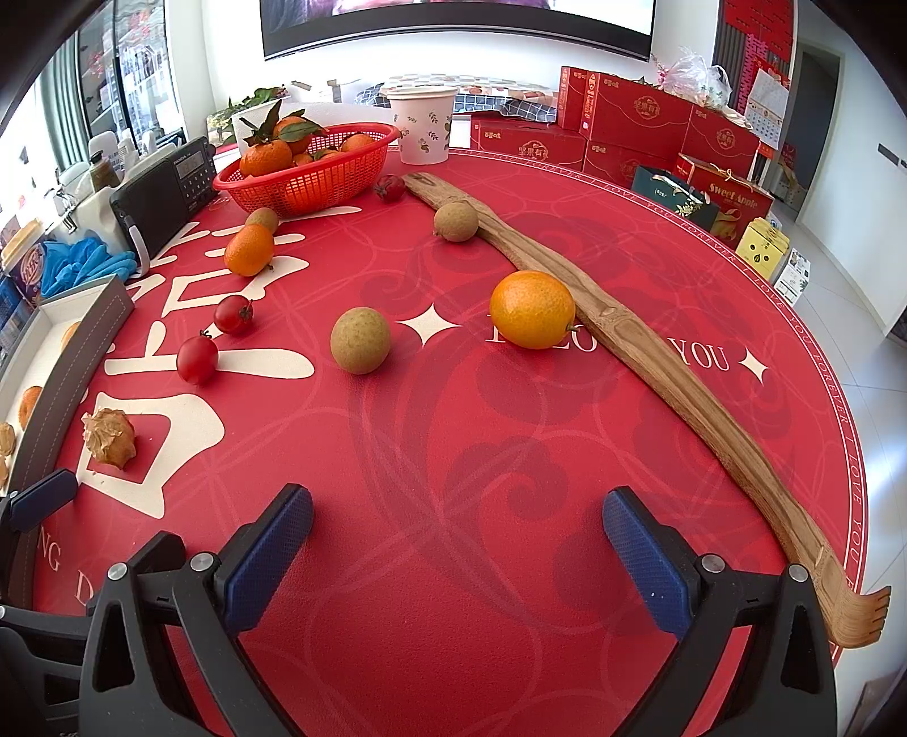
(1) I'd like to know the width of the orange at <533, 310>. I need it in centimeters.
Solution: 3.5 centimeters
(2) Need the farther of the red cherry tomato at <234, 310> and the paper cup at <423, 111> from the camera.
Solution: The paper cup
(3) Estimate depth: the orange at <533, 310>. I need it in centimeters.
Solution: 13.4 centimeters
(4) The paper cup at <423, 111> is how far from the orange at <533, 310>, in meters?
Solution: 0.273 meters
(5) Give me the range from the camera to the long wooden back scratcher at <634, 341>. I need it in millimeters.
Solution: 149 millimeters
